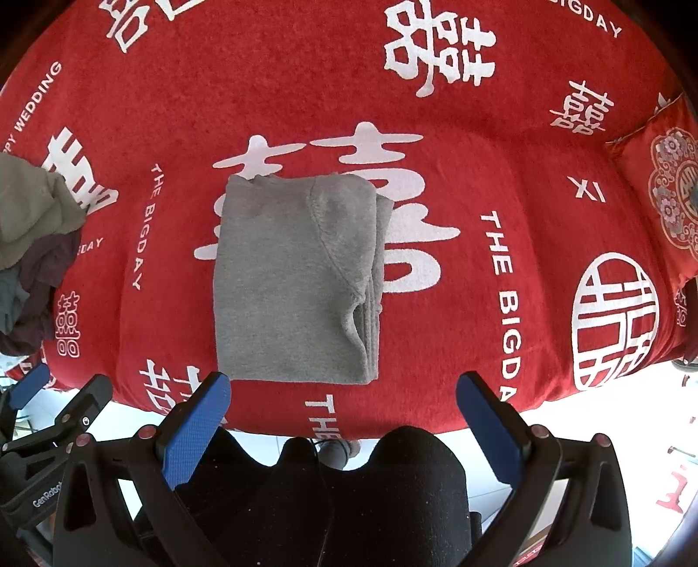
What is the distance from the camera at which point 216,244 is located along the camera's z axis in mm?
389

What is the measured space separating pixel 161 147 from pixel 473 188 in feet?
1.928

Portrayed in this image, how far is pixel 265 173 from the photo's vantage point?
405mm

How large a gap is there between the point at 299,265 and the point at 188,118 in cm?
36.0

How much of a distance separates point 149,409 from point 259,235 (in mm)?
457

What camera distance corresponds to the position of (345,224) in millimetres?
299

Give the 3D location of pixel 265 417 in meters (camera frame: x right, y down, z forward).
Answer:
(-0.116, 0.179, 0.362)

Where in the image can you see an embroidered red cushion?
(668, 192)

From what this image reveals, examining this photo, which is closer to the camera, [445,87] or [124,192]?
[445,87]

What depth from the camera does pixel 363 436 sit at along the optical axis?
36.0cm

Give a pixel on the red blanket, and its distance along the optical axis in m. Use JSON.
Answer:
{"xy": [502, 131], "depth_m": 0.368}

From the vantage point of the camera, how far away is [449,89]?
0.307 meters

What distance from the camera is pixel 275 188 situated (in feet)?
1.124

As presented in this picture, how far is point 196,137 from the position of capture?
0.385 m

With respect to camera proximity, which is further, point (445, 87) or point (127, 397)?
point (127, 397)

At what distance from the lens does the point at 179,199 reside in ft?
1.412

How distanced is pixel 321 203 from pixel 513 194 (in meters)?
0.332

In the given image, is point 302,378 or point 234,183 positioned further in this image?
point 234,183

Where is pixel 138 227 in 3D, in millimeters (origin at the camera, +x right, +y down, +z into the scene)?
(-445, -153, 447)
